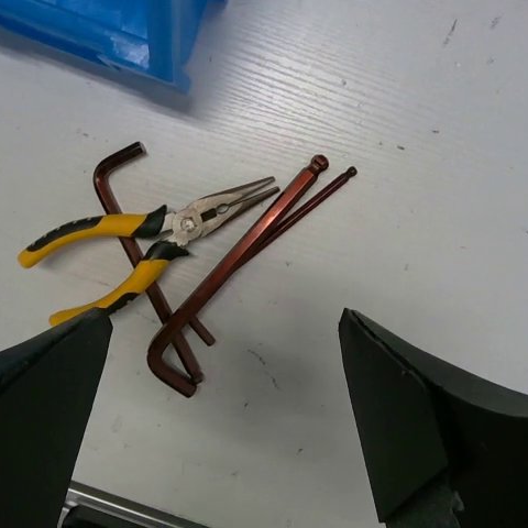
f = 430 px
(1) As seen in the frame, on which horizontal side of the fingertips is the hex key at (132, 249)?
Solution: Left.
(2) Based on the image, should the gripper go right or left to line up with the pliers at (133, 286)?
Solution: Left.
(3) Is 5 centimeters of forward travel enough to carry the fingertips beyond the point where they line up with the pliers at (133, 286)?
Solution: Nope.
